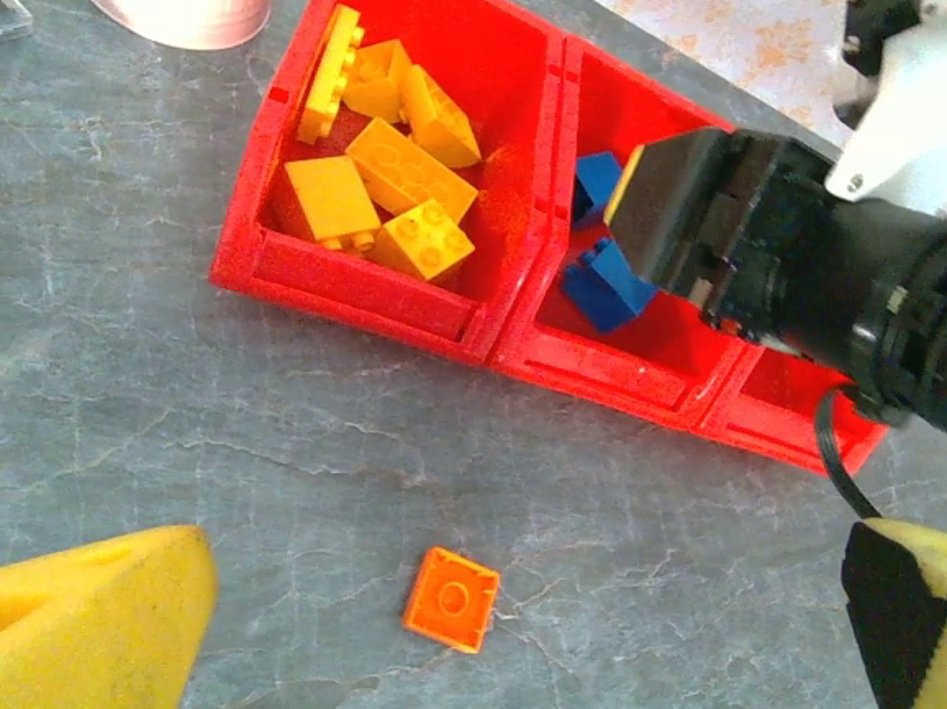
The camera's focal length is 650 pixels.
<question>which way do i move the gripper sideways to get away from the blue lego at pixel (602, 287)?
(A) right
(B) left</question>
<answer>B</answer>
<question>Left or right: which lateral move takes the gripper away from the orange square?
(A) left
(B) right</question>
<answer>B</answer>
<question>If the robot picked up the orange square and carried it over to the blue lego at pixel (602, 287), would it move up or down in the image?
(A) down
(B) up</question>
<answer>B</answer>
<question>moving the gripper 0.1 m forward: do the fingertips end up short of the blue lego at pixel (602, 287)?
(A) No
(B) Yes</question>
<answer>B</answer>
